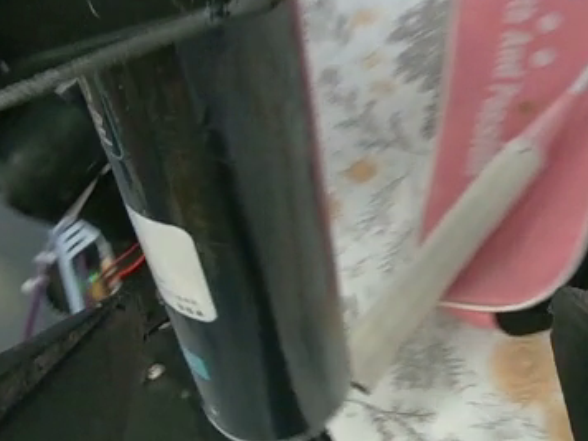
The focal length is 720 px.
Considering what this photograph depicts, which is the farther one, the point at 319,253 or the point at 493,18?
the point at 493,18

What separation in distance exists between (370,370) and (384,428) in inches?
1.33

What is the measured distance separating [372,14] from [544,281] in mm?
273

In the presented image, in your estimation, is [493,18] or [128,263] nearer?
[493,18]

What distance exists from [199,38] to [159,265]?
87 mm

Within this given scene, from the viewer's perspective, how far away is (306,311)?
0.251 metres

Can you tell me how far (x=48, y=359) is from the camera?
0.352 feet

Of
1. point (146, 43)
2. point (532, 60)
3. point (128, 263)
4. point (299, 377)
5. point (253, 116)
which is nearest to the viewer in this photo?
point (146, 43)

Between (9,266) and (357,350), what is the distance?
0.346m

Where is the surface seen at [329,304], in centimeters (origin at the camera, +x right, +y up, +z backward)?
(1.3, -3.1, -26.0)

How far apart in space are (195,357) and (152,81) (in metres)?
0.117

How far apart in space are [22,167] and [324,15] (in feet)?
0.865

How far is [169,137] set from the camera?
0.198m

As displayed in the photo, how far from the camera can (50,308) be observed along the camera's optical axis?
1.854ft

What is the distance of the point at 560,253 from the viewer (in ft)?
1.197

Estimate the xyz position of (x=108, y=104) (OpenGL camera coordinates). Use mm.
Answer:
(-50, 32, -200)

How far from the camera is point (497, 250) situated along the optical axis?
1.280 ft

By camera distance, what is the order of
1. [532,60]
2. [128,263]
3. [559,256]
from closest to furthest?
1. [559,256]
2. [532,60]
3. [128,263]

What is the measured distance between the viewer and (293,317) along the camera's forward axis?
9.80 inches

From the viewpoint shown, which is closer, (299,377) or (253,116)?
(253,116)

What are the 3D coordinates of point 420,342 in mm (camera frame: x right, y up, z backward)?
(74, -71, -409)

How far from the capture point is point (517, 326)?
1.255ft

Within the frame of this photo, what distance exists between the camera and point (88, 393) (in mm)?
120
